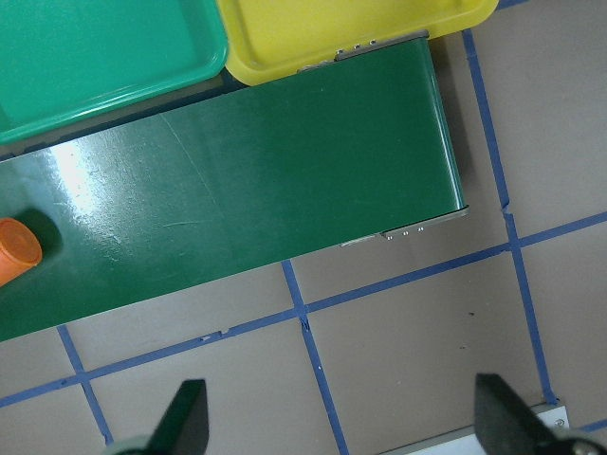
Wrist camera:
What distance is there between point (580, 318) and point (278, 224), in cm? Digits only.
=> 35.9
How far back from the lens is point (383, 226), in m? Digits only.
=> 0.383
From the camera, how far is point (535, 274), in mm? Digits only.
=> 474
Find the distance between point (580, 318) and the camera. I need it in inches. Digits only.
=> 19.1
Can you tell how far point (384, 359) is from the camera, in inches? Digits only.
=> 19.0
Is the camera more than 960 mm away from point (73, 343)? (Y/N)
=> N
